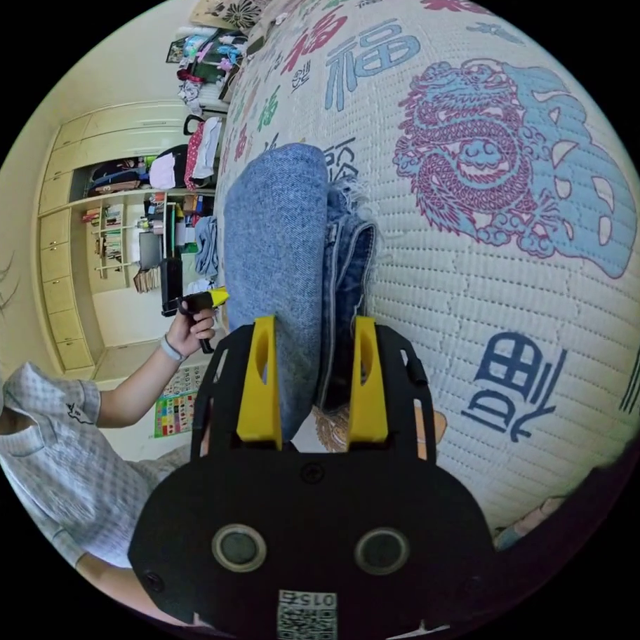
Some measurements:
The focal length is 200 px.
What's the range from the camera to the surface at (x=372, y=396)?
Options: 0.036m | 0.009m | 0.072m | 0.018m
0.072m
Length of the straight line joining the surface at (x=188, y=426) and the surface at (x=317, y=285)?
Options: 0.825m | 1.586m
1.586m
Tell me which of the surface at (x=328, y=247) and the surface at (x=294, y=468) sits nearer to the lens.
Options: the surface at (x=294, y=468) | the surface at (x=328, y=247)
the surface at (x=294, y=468)
